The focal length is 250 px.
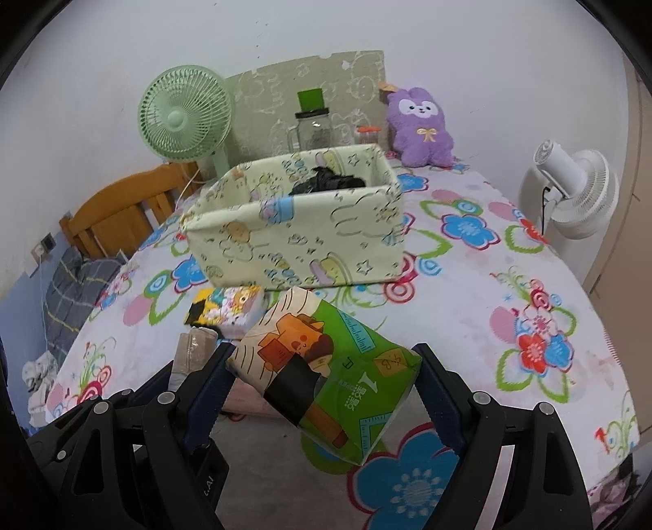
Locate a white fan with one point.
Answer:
[571, 192]

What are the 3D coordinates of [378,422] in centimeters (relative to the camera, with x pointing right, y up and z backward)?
(2.0, -5.3, -8.1)

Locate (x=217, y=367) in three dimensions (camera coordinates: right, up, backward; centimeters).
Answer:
(-4.2, -3.5, -8.9)

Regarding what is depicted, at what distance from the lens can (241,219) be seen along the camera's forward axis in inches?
7.37

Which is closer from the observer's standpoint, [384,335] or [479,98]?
[384,335]

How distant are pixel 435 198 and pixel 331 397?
1.164ft

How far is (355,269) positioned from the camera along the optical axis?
0.729 feet

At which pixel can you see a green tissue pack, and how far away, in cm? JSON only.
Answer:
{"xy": [326, 367], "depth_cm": 9.8}

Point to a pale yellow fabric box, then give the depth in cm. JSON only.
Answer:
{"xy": [294, 228], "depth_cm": 19.5}

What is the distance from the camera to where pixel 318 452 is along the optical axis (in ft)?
0.440

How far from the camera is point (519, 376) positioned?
0.138m

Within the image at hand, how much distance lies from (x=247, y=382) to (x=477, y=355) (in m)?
0.166

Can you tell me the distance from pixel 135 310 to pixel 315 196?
0.941 ft

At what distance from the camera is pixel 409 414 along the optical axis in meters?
0.143

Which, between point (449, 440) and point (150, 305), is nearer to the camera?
point (449, 440)

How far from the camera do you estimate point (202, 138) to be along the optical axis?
15.28 inches

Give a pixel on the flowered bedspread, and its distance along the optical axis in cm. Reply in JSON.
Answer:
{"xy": [530, 285], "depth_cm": 19.5}

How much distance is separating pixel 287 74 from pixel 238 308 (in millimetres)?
582

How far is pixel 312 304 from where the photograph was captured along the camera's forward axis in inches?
4.55

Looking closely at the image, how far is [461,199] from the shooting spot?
0.340 m

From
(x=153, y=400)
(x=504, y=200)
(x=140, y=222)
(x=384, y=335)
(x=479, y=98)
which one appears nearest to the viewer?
(x=153, y=400)
